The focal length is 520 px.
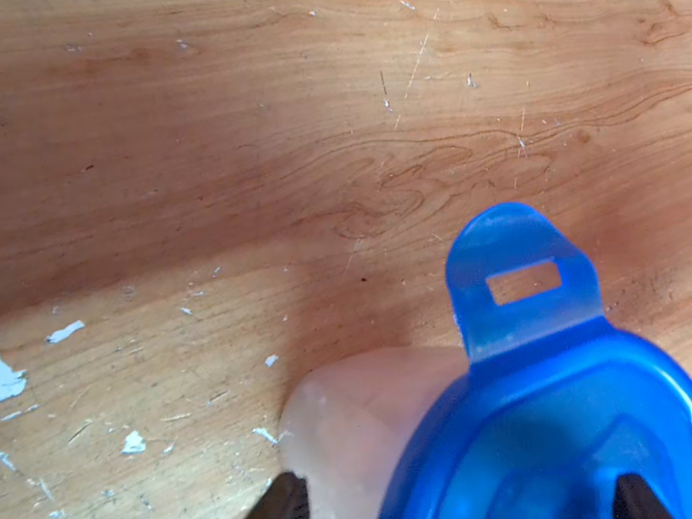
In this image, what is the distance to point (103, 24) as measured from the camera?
0.712ft

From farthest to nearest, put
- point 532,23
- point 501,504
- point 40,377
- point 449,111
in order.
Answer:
point 532,23
point 449,111
point 40,377
point 501,504

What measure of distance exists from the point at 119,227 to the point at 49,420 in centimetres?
6.2

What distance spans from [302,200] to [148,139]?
0.198 feet

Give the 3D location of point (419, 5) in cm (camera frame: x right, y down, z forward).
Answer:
(3.8, -12.2, 25.4)

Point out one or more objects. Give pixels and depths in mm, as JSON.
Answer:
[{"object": "counter", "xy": [200, 1], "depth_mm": 227}]

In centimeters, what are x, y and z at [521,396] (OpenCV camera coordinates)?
(3.1, 2.3, 8.9)

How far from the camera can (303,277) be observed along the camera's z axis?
8.93 inches

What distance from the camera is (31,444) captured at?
20.0 centimetres

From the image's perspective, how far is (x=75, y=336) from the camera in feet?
0.67

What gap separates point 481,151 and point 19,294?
192mm

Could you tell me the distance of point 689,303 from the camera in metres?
0.28

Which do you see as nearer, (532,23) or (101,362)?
(101,362)

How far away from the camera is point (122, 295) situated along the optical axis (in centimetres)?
21.0

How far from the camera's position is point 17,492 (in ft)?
0.65

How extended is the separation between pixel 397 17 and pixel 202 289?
149mm

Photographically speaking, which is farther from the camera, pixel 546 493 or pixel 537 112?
pixel 537 112

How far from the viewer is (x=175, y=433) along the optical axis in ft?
0.69
